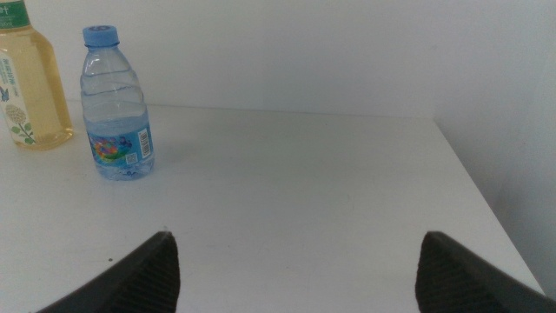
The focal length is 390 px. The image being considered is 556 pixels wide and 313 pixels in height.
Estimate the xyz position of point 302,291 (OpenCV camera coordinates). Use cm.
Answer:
(2.4, 10.6, 31.3)

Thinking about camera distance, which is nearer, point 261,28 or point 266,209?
point 266,209

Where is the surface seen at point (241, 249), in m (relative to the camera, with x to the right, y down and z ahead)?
(-0.028, 0.082, 0.355)

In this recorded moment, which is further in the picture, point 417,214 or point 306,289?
point 417,214

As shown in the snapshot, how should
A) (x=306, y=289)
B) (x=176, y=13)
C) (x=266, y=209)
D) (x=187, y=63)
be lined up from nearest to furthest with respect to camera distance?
(x=306, y=289), (x=266, y=209), (x=176, y=13), (x=187, y=63)

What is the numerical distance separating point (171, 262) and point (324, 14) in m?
0.514

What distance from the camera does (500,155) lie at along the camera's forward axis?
65.2 cm

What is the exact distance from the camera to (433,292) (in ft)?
0.354

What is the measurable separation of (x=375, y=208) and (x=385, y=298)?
0.123 metres

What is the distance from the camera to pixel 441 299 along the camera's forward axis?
0.340 ft

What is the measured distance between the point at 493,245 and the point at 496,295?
330mm

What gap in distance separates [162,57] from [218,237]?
34.6 centimetres

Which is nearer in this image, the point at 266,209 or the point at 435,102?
the point at 266,209

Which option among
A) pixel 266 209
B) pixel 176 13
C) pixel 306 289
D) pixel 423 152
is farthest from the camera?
pixel 176 13

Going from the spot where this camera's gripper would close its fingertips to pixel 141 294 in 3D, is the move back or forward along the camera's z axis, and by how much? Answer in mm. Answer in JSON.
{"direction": "back", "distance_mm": 29}

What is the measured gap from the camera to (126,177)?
1.453 ft

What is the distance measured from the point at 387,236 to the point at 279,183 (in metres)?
0.134

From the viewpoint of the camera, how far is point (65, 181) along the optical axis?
44.4 cm

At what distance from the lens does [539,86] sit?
584 millimetres

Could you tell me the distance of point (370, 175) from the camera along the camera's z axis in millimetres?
475

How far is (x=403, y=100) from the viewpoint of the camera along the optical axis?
61.5cm

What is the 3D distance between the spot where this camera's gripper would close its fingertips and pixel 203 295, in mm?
213

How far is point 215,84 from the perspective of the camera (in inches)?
24.34

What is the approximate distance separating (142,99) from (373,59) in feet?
1.125

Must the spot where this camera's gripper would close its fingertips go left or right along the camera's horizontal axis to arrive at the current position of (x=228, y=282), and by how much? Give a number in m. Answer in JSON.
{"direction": "left", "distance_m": 0.043}

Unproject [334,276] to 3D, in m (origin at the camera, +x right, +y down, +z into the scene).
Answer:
(0.052, 0.099, 0.328)

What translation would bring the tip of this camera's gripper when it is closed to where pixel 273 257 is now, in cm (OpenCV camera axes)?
(-0.7, 5.5, 22.7)
